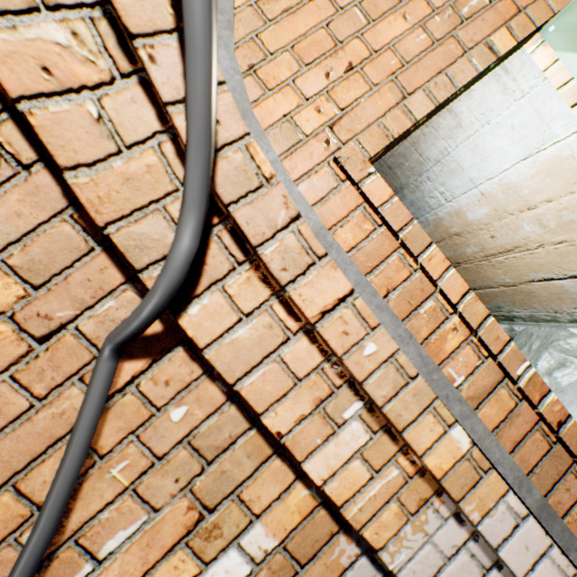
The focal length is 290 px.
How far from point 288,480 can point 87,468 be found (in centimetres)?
48

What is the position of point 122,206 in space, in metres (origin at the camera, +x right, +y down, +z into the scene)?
(-0.32, -0.16, 0.55)

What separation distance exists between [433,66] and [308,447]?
1351 millimetres

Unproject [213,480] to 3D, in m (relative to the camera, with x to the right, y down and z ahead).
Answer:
(-0.19, 0.48, 0.71)

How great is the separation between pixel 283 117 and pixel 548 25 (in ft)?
3.97

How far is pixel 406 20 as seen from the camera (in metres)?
1.07

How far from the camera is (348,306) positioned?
24.1 inches

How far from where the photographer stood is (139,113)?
53 centimetres

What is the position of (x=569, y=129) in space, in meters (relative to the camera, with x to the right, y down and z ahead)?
(1.58, -0.90, 1.62)

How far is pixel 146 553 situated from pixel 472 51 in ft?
6.07

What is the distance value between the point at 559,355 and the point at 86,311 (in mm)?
3258

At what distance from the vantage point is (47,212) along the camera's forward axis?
591mm

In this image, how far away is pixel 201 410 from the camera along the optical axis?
71 cm

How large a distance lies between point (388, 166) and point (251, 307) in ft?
9.34

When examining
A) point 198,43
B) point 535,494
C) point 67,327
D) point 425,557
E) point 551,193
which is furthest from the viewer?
point 551,193

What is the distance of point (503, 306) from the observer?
9.67ft

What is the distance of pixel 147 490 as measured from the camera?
2.24 feet

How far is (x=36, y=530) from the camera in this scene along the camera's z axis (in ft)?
1.90

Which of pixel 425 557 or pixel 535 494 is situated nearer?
pixel 425 557

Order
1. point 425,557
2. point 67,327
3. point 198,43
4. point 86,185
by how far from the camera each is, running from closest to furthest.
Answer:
1. point 198,43
2. point 86,185
3. point 67,327
4. point 425,557

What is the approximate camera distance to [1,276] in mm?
585

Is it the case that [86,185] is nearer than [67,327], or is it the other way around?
[86,185]

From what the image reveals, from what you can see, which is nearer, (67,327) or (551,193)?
(67,327)
